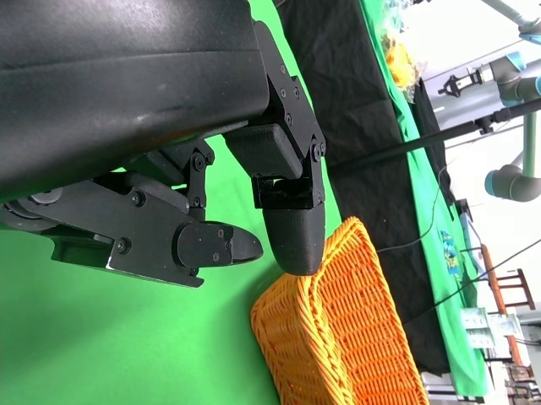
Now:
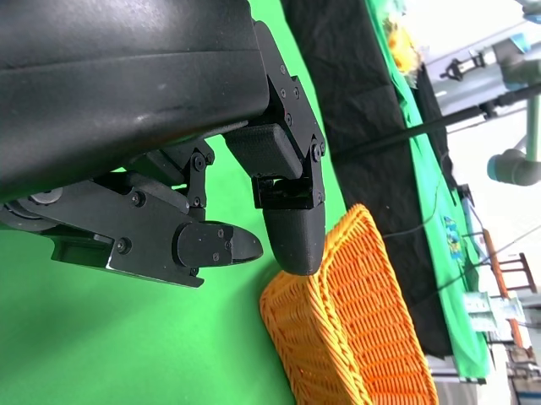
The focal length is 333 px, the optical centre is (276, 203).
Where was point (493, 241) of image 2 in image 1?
[491, 257]
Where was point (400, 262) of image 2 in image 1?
[397, 276]
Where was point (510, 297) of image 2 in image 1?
[508, 313]
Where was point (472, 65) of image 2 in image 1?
[469, 81]
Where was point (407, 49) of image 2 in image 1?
[405, 65]
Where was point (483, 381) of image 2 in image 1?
[482, 400]
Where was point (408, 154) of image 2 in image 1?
[406, 168]
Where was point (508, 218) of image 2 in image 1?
[506, 233]
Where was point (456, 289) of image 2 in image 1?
[454, 305]
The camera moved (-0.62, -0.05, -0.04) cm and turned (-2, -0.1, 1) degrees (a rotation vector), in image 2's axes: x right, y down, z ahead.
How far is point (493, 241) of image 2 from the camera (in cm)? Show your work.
Match in image 1: (491, 257)
Lens distortion: small
Corrected for the turn = (491, 257) rotated by (2, 0.1, -1) degrees = (492, 241)
Disparity in x = 492 - 493 = -1 px, too small to triangulate
Depth: about 106.7 cm
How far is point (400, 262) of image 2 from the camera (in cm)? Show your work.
Match in image 1: (397, 276)
Lens distortion: small
Corrected for the turn = (397, 276) rotated by (2, 0.1, -1) degrees = (398, 262)
Disparity in x = 398 - 400 = -2 px, too small to triangulate
Depth: about 84.3 cm
